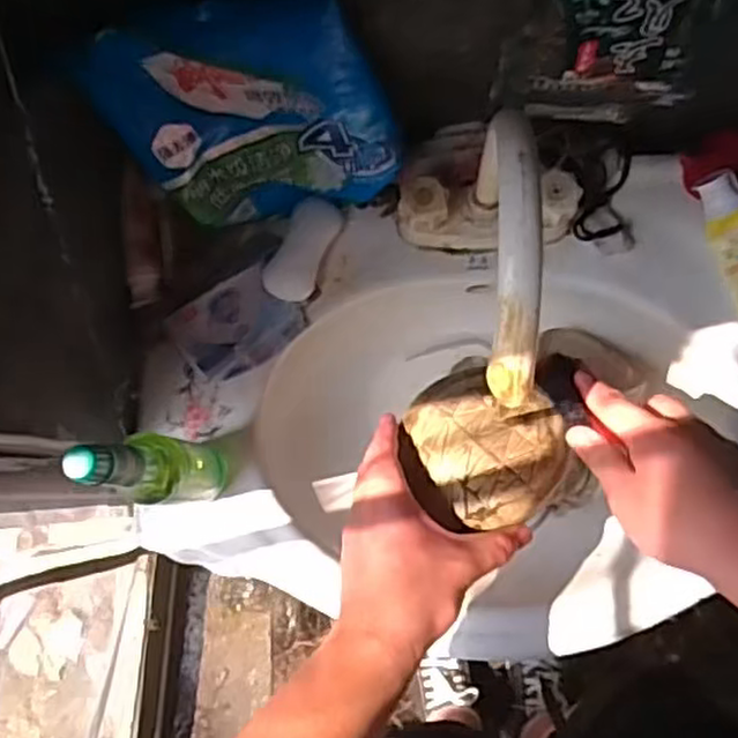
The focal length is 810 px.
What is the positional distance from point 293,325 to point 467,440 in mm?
196

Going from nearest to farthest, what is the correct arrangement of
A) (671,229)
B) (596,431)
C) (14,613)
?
(596,431) → (671,229) → (14,613)

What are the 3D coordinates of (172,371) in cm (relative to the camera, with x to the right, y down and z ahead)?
(-16.5, 0.2, 68.3)

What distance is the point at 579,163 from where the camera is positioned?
2.092 feet

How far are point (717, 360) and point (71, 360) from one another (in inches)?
19.23

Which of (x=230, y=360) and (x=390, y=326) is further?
(x=390, y=326)

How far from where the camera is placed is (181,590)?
1.324 m

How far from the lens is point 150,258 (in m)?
0.677

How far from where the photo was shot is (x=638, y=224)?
65.8 centimetres

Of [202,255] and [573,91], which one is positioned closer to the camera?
[573,91]

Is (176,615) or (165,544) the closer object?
(165,544)

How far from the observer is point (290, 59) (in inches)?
19.27

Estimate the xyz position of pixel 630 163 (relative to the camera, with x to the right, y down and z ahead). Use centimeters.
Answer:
(21.0, -16.6, 65.7)

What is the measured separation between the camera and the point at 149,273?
2.209 feet

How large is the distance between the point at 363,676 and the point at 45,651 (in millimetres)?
1204

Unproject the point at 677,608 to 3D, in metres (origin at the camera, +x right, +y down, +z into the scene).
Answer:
(0.236, 0.183, 0.623)

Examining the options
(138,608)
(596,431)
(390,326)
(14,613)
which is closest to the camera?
(596,431)

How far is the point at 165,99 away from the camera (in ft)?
1.858

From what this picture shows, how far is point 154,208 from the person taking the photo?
67.9 cm

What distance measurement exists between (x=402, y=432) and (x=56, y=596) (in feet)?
3.699

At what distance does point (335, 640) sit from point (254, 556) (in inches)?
8.92

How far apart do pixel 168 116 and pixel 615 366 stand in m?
0.405

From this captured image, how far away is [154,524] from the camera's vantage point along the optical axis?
663mm
